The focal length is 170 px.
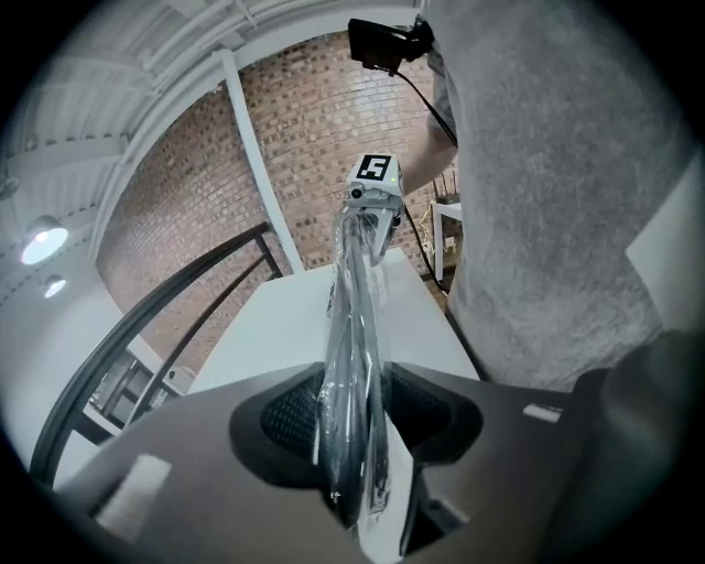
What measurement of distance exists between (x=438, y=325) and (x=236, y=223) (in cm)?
169.8

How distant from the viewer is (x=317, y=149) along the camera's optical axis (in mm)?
1034

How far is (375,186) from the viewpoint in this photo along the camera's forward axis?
0.255 m

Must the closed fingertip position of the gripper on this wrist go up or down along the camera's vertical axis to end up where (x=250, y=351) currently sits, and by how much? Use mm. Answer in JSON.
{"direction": "down", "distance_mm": 118}

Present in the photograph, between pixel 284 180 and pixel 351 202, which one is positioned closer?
pixel 351 202

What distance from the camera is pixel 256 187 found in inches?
45.56

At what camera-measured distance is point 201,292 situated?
1682mm

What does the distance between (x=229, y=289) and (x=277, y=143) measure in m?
1.118

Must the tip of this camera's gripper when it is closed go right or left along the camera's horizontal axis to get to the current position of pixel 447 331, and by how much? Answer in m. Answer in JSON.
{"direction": "right", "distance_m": 0.161}

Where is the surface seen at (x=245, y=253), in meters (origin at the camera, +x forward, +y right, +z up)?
(1.452, -1.039, 0.261)

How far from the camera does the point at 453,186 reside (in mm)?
1150

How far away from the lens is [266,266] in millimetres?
1534

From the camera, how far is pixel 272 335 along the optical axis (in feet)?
1.243

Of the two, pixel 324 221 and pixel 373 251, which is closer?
pixel 373 251

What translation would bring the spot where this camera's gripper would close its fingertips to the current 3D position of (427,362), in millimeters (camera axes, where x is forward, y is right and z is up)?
(116, 109, -73)

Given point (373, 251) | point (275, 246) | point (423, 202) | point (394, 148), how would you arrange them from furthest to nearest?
point (275, 246), point (423, 202), point (394, 148), point (373, 251)

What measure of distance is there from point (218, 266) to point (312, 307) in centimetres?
172.1

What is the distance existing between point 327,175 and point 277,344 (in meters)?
1.235

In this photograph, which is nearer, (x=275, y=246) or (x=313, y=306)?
(x=313, y=306)

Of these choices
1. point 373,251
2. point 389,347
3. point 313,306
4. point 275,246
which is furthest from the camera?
point 275,246

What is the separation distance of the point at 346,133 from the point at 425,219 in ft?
3.036

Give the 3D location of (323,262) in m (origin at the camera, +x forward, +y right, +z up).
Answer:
(1.516, -0.260, 0.165)

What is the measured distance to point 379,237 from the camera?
24.3 centimetres

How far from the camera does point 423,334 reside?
272 mm

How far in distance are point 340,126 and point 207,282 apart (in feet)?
6.901

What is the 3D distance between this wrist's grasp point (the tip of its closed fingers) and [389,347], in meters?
0.184

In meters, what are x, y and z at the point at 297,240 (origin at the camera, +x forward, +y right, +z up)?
(1.404, -0.471, 0.352)
